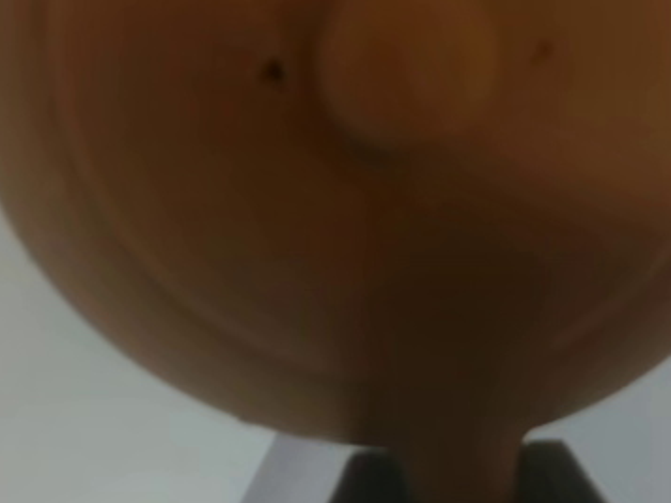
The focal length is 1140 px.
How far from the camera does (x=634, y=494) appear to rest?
1.286ft

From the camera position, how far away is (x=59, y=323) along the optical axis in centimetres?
28.0

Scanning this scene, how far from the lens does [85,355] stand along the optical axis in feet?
0.975

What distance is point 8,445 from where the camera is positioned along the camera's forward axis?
303 mm

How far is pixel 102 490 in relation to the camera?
13.93 inches

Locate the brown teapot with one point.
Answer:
(393, 94)
